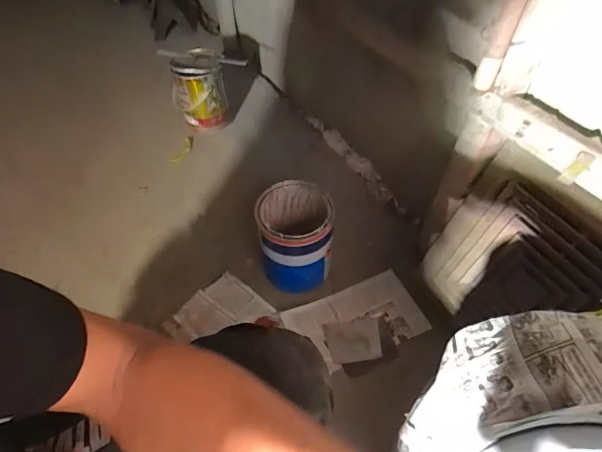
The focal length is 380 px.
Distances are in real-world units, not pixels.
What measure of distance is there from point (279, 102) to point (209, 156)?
12.99 inches

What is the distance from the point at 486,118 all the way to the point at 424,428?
1.554ft

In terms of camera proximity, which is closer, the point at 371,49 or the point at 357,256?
the point at 357,256

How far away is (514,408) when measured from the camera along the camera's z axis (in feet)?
1.223

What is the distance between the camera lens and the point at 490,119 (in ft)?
2.020

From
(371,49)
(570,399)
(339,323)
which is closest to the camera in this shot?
(570,399)

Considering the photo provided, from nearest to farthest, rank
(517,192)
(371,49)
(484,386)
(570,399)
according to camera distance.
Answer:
1. (570,399)
2. (484,386)
3. (517,192)
4. (371,49)

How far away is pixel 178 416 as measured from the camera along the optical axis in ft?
0.786

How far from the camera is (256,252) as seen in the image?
36.03 inches

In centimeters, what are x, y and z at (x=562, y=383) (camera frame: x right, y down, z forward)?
(24.0, 14.5, 34.8)

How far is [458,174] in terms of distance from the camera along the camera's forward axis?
2.370 ft

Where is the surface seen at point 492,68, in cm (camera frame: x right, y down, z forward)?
(27.0, -22.2, 54.2)

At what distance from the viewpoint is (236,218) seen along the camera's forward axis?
0.995m

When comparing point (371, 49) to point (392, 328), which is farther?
point (371, 49)

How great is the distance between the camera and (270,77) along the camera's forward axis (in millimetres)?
1498

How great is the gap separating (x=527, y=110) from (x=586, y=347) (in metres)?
0.349

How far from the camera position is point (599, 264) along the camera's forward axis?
57.4 cm

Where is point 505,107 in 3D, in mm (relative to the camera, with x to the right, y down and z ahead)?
(307, -178, 577)

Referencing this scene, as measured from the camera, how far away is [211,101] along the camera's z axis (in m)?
1.165

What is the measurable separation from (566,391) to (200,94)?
1107 millimetres

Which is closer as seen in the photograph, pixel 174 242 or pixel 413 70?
pixel 174 242

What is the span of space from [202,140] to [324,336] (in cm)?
74.0

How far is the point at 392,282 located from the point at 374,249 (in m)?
0.108
